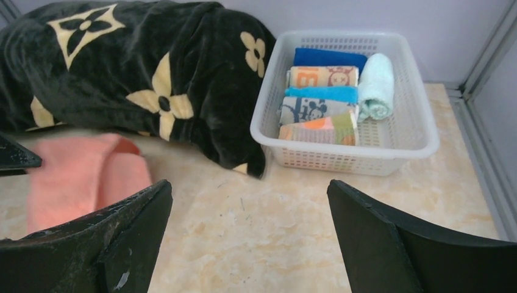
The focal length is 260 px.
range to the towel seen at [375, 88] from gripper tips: 41.8 centimetres
